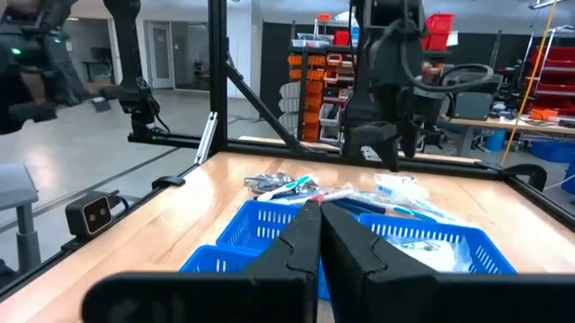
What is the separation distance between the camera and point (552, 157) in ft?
11.101

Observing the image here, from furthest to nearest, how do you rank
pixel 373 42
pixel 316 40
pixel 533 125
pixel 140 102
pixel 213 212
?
pixel 316 40 → pixel 533 125 → pixel 140 102 → pixel 213 212 → pixel 373 42

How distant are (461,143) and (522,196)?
2.000 m

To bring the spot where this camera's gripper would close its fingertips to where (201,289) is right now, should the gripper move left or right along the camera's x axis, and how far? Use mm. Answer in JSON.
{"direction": "left", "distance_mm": 21}

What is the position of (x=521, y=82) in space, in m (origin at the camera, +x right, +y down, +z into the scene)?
(2.770, -0.950, 3.423)

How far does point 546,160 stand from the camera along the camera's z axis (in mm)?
3430

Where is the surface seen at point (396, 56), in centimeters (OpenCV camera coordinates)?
(13.5, -13.3, 36.3)

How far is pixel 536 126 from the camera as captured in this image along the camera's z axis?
1.922 m

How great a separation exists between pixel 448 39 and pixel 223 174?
6.635 feet

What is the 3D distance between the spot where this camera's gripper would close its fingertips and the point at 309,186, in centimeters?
46.0

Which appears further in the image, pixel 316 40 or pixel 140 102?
pixel 316 40

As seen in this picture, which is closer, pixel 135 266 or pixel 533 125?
pixel 135 266

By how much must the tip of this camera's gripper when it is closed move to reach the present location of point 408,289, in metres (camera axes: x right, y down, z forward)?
(0.006, 0.000, -0.068)

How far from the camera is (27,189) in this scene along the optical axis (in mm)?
717

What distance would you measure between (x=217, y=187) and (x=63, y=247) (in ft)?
0.857

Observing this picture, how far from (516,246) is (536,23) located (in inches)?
181.61

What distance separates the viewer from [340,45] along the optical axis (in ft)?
7.764

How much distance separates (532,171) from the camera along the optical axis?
2.154ft

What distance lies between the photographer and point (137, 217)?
443 millimetres

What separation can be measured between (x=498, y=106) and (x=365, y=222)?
2.513 meters

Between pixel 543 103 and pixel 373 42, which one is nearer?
pixel 373 42

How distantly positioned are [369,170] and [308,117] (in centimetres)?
201.5

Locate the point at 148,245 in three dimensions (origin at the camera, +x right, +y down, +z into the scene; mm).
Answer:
(-186, 111, 380)

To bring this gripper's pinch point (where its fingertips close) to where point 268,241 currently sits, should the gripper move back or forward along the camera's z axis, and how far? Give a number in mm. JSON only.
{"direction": "forward", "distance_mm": 295}

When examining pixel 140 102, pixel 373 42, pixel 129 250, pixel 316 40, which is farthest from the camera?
pixel 316 40

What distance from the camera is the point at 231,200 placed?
20.49 inches

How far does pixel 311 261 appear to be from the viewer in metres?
0.061
